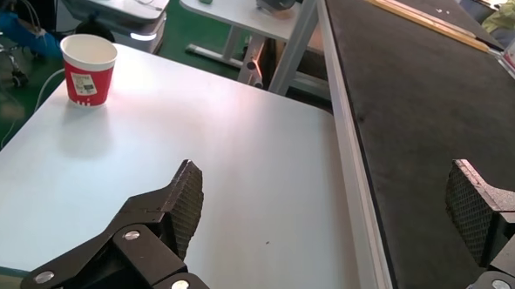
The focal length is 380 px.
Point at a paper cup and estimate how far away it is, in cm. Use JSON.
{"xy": [88, 50], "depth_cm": 61.8}
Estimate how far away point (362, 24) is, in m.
0.86
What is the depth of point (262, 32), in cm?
128.1
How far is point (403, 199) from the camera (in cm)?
42.5
